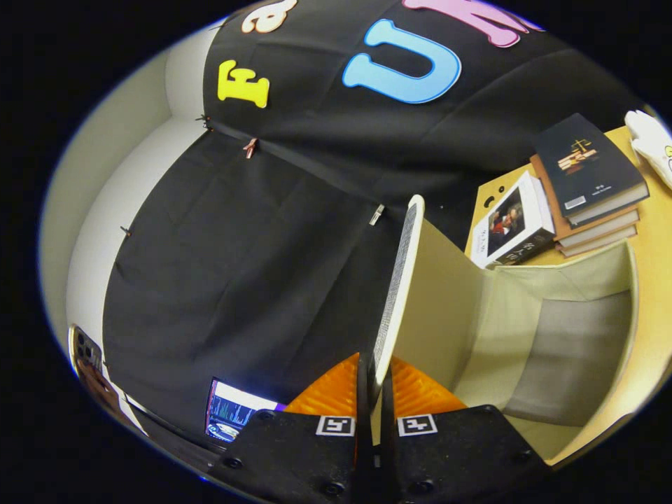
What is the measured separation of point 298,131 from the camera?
831 millimetres

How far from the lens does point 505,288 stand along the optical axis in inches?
9.90

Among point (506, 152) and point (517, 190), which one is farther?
point (506, 152)

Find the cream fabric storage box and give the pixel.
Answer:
(552, 337)

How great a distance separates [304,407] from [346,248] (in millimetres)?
872

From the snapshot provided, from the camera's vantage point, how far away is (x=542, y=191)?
11.42 inches

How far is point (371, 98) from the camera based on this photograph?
22.37 inches

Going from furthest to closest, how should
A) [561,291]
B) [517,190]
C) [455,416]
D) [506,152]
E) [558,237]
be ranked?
1. [506,152]
2. [517,190]
3. [558,237]
4. [561,291]
5. [455,416]

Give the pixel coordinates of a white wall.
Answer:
[111,202]

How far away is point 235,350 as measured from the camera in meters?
0.79

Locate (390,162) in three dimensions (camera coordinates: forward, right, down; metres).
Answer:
(0.793, 0.195, -0.391)

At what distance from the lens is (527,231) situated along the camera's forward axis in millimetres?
296

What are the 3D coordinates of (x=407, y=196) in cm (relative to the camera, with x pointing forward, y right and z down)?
(90.1, 28.9, -27.1)

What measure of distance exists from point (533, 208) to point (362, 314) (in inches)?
29.15

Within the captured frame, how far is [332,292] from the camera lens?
88.6 cm

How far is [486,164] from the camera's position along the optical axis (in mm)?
587

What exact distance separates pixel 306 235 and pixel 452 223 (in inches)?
24.23

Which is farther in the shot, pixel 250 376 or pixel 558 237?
pixel 250 376

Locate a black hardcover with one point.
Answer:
(588, 176)

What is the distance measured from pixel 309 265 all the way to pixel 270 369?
1.688 feet
